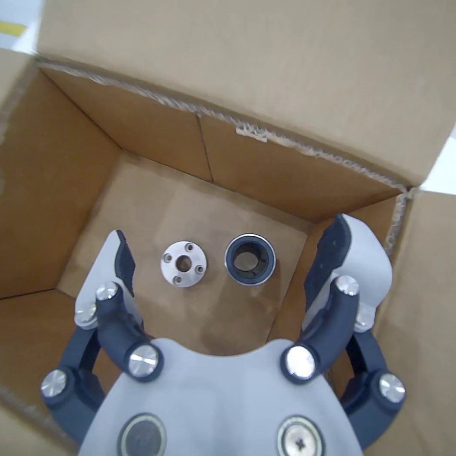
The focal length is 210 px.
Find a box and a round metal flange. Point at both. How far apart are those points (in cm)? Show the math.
Box: pixel (205, 124), depth ≈ 15.2 cm
Round metal flange: pixel (184, 260), depth ≈ 26.2 cm
Difference in the image plane ≈ 12.9 cm
Depth difference = 26.2 - 15.2 = 11.0 cm
Distance = √(difference in the image plane² + depth difference²) = √(12.9² + 11.0²) = 17.0 cm
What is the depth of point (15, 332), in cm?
16.8
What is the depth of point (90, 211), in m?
0.281
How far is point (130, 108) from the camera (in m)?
0.176
